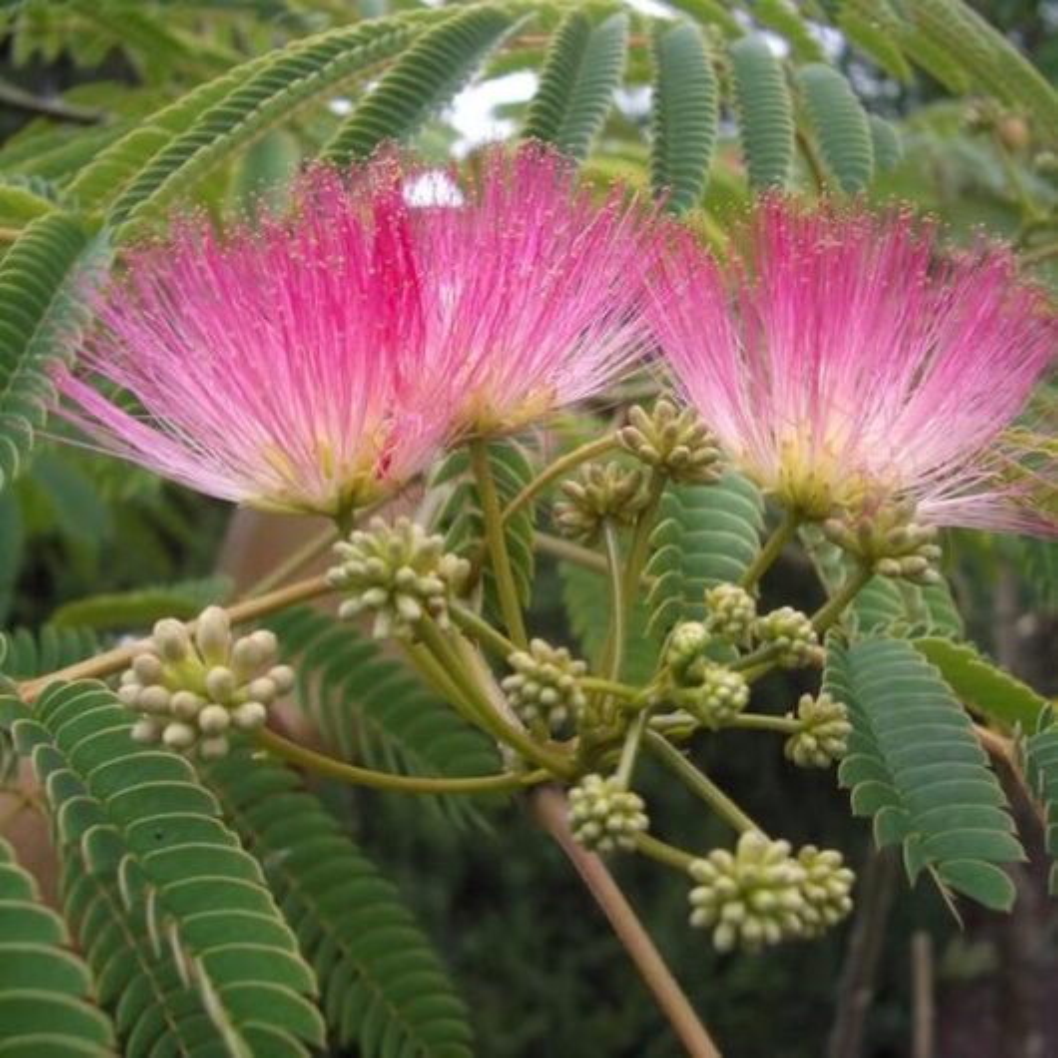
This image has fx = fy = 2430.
Q1. Where along the depth axis is the round bud cluster seen at (x=202, y=683), counting from the camera? A rough figure will do. Write numbers in words.
A1. thirty centimetres

Q2. Measure the width of the green leaflet seen at (x=168, y=869) from the image. A rough figure will do. Write numbers in words.
A2. two centimetres

Q3. How wide is the round bud cluster seen at (x=202, y=683), so I know how far to open the claw? A rough figure will do. Write numbers in words.
A3. two centimetres

Q4. The green stem seen at (x=390, y=779), length end to end? A rough figure will do. Write numbers in words.
A4. four centimetres

Q5. From the camera's point of view, which is nearer: the green leaflet seen at (x=168, y=869) or the branching stalk seen at (x=498, y=541)?
A5. the green leaflet

Q6. Where along the depth axis is the green stem seen at (x=390, y=779), counting from the camera? A rough figure will do. Write numbers in words.
A6. thirty-one centimetres

